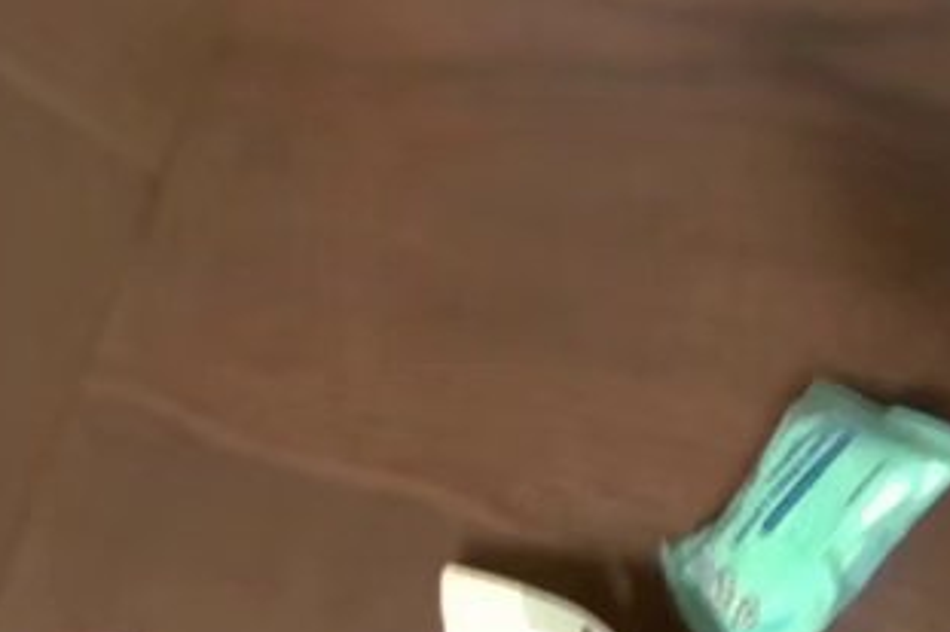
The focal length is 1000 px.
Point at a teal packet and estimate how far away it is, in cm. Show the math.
Position in the image: (865, 459)
Edge pixels: (750, 483), (862, 581)
Span in the image = √((862 − 750)² + (581 − 483)²) = 149 px
Actual span ≈ 5.6 cm
Distance from the camera = focal length × actual span / span in the image = 1000 × 5.6 / 149 = 37.6 cm
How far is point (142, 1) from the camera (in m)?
0.523
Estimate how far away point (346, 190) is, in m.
0.526
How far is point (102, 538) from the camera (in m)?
0.501
